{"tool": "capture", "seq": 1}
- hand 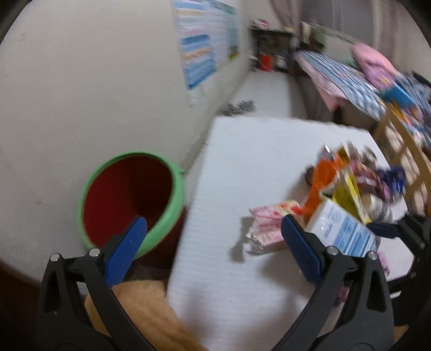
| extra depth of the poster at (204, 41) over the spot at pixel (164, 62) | 9 inches |
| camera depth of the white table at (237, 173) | 13 inches |
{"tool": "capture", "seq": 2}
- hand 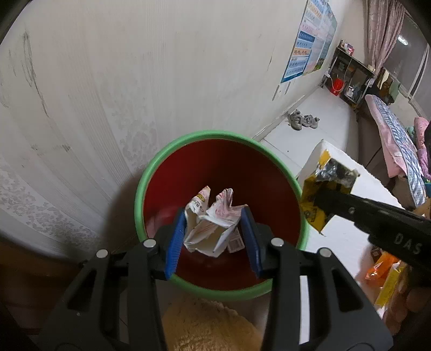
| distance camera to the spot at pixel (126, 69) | 7 inches |
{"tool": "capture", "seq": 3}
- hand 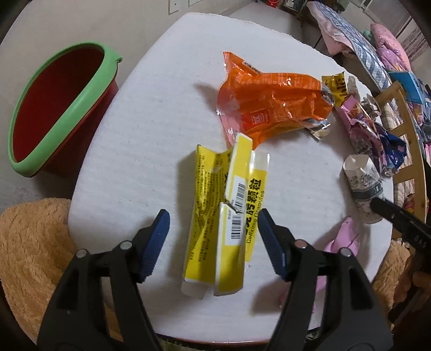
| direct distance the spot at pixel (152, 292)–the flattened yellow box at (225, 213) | 4 inches |
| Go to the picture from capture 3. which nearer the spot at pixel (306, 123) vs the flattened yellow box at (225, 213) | The flattened yellow box at (225, 213) |
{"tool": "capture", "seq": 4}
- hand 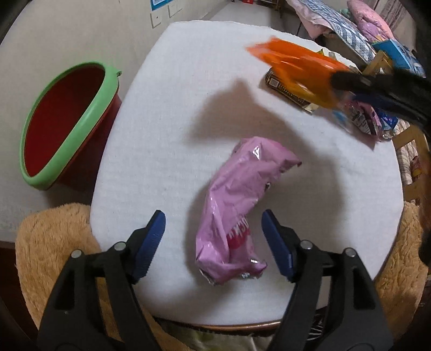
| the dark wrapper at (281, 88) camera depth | 8 inches |
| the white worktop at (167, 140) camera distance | 7 inches |
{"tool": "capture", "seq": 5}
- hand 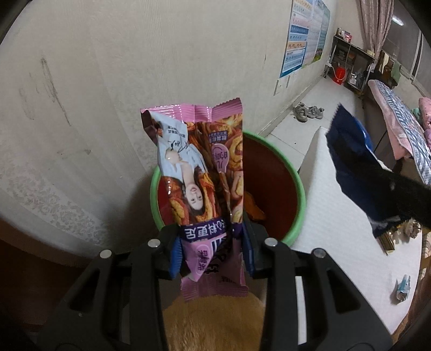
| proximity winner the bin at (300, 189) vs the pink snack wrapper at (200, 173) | The pink snack wrapper |
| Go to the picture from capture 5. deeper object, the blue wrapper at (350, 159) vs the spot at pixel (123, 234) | The spot at pixel (123, 234) |
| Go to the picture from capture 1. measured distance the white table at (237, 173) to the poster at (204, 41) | 37 inches |
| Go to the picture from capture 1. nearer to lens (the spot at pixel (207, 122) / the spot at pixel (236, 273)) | The spot at pixel (236, 273) |
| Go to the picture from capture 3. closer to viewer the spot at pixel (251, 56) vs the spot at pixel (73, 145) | The spot at pixel (73, 145) |
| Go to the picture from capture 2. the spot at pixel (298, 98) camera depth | 47 inches |
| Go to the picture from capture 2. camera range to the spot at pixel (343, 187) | 4 inches |
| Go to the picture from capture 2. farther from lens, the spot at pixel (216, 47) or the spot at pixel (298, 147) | The spot at pixel (298, 147) |
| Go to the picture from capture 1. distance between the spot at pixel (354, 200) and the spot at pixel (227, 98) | 56 inches |
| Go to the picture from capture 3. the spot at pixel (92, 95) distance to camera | 5 inches |
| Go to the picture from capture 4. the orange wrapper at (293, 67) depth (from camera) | 4 inches |
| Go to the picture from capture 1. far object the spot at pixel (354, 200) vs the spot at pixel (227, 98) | The spot at pixel (227, 98) |
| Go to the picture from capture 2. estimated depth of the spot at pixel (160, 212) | 10 inches |
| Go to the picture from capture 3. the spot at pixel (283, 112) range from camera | 5 inches |
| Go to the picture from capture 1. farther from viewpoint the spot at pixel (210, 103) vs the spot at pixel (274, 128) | The spot at pixel (210, 103) |
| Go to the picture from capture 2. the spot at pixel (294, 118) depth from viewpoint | 43 inches |
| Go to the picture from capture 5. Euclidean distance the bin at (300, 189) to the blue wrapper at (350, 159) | 6 inches |
